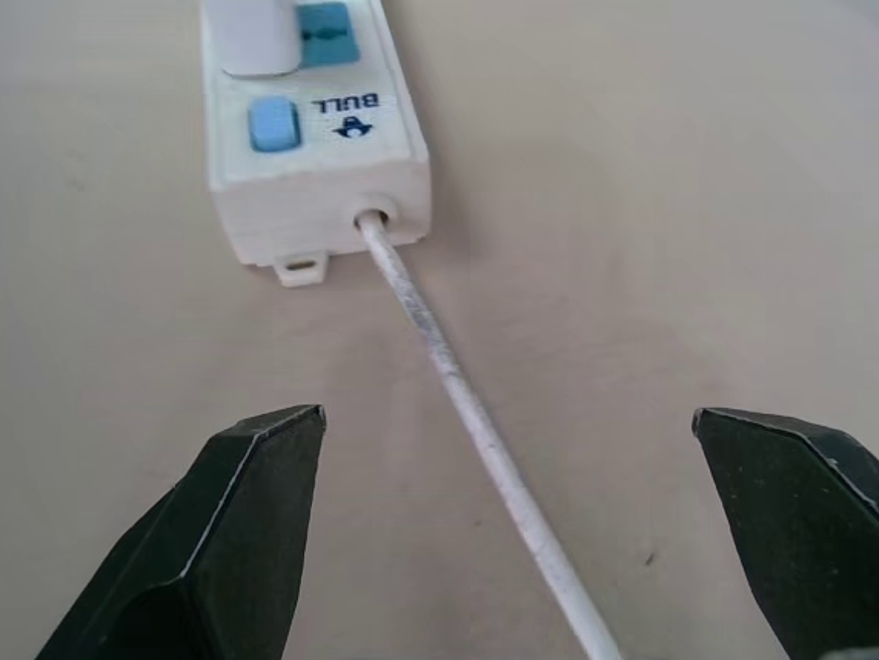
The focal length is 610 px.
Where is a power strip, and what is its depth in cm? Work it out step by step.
Position in the image: (318, 145)
Edges: (208, 154), (416, 124)
Apparent size = √((416 - 208)² + (154 - 124)²) = 210 px
True size ≈ 5.8 cm
Depth = focal length × true size / apparent size = 610 × 5.8 / 210 = 16.8 cm
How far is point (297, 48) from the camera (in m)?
0.179
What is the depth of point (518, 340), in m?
0.175
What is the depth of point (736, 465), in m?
0.090
